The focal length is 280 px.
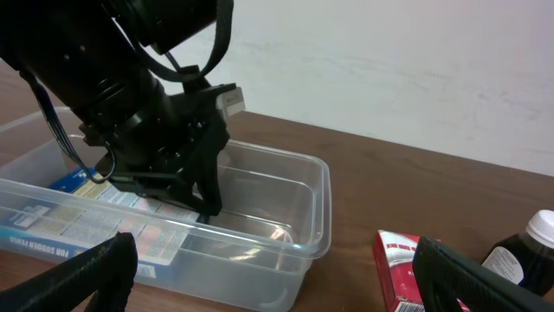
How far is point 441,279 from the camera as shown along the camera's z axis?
0.080 meters

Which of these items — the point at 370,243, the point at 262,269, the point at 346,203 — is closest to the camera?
the point at 262,269

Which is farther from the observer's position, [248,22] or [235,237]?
[248,22]

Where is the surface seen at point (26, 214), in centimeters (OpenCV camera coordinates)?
(-21.6, 5.2, 24.2)

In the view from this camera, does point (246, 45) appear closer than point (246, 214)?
No

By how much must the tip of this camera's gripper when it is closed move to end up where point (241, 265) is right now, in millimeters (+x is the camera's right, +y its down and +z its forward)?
(-26, 52, 126)

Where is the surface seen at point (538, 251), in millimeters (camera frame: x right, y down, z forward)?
(239, 88, 252)

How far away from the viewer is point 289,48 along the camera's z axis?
0.541 meters

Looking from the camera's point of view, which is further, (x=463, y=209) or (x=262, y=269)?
(x=463, y=209)

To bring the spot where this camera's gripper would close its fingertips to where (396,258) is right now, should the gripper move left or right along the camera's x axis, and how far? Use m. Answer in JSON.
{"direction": "right", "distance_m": 0.127}

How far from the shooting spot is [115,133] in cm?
19.3

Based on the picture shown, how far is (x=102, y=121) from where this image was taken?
187mm

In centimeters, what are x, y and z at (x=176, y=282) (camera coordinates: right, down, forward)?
(-8.8, 11.4, 24.9)

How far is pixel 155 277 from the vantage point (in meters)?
0.251

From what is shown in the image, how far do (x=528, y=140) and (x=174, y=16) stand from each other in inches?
26.35

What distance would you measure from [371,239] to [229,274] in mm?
200

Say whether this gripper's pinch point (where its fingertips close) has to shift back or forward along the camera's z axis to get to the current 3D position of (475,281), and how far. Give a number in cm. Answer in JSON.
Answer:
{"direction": "back", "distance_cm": 2.7}

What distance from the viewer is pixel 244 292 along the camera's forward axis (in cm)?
24.0

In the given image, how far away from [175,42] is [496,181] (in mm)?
600

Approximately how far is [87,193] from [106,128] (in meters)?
0.150

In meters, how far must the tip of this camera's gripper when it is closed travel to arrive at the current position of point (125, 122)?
0.152

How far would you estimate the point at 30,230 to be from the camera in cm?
25.0

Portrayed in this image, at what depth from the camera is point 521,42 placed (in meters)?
0.471

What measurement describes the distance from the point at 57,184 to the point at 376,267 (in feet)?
1.222

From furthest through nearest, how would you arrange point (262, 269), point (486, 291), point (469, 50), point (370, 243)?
point (469, 50)
point (370, 243)
point (262, 269)
point (486, 291)

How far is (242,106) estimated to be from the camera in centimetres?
29.5

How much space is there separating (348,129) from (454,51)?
233 millimetres
